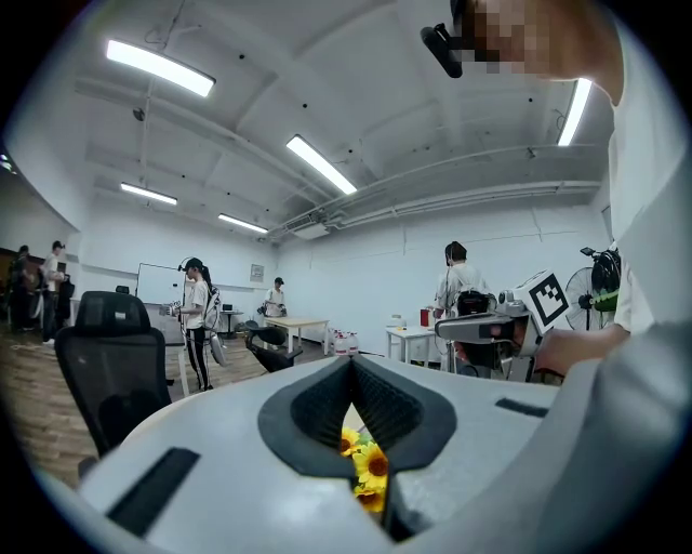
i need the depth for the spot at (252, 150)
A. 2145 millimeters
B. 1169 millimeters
A
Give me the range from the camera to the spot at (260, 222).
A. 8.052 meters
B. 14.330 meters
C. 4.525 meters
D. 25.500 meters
C
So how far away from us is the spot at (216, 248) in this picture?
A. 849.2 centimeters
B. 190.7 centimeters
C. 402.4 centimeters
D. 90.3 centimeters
C
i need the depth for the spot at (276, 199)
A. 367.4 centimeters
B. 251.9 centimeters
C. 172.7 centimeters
A
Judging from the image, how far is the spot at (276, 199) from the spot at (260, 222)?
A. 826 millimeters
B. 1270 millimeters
B
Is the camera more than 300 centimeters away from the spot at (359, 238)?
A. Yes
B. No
A
